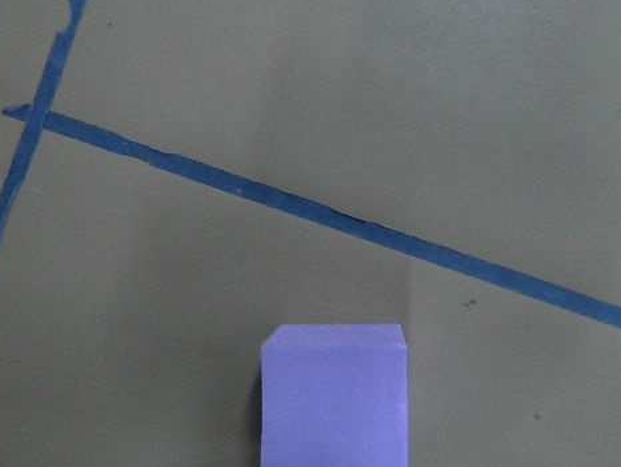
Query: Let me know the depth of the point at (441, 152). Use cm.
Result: 30.5 cm
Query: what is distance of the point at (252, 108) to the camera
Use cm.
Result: 31.4 cm
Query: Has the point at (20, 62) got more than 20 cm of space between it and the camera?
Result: yep
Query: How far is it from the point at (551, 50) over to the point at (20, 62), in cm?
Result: 27.1 cm
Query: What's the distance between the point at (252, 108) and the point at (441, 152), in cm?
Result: 9.9 cm
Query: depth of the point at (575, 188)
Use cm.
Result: 29.9 cm
